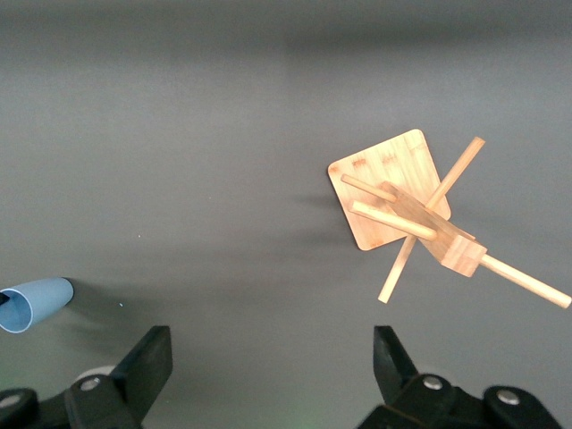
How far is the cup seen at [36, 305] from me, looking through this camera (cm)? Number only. 58.5
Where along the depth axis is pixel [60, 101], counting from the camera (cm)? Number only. 61.7
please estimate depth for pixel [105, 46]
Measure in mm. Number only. 589
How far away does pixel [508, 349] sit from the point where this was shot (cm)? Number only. 60.6
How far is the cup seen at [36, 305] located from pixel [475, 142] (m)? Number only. 0.696
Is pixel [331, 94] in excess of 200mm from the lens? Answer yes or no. Yes
